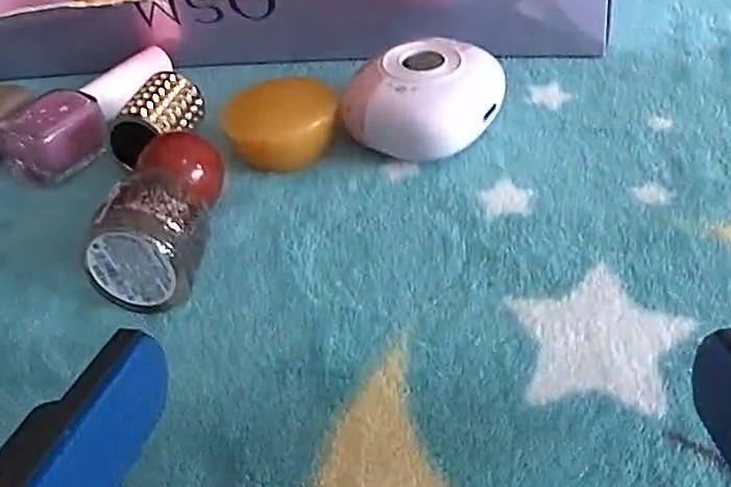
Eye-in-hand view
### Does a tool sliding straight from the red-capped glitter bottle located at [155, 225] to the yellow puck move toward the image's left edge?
No

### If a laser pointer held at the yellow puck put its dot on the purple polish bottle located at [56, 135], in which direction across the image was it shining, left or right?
Left

